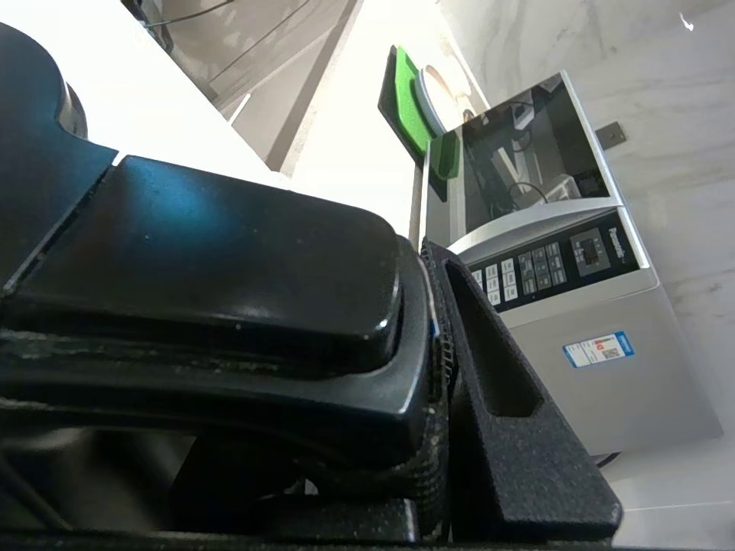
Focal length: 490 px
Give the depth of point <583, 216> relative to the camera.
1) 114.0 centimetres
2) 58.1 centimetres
2)

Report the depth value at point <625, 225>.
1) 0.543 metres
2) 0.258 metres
1)

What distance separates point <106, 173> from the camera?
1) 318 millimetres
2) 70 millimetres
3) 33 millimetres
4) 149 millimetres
2)

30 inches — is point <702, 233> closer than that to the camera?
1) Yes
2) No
2)

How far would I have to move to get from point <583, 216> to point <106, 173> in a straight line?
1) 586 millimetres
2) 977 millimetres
1)

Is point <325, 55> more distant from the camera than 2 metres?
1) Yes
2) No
2)

